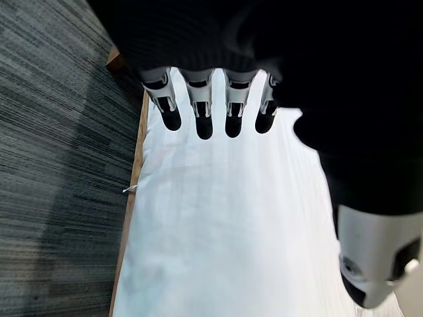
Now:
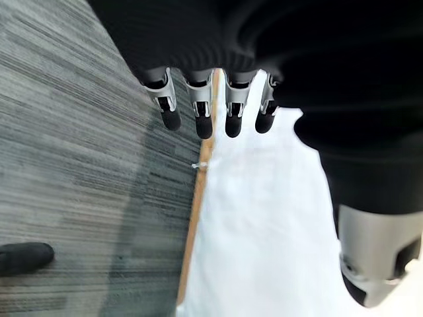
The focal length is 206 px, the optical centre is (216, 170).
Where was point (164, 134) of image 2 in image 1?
[92, 152]
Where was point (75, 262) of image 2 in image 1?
out of view
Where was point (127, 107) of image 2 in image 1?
[44, 122]
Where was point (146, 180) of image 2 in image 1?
[68, 204]
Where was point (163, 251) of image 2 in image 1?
[91, 283]
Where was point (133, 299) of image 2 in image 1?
out of view
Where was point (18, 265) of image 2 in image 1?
out of view
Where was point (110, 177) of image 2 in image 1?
[19, 203]
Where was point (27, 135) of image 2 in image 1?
out of view
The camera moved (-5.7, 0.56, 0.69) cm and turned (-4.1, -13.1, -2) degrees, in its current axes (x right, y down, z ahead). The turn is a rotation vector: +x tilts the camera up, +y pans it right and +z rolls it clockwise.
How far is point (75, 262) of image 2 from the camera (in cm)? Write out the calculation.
In image 1: out of view, so can't triangulate
Depth ≈ 60.0 cm
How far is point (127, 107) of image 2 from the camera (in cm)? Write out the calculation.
In image 1: (44, 122)
Lens distortion: small
Without the rotation = (44, 122) rotated by (4.1, 13.1, 2) degrees = (112, 110)
Parallax in x = 112 - 127 = -15 px
Pixels from centre = 112 - 216 = -104 px
Depth = (focal length · move right - pixels from centre · move ahead) / parallax = (206 · (-5.7) - (-104) · 0.69) / (-15) = (-1174.2 - (-71.76)) / (-15) = -1102.44 / (-15) = 73.5 cm
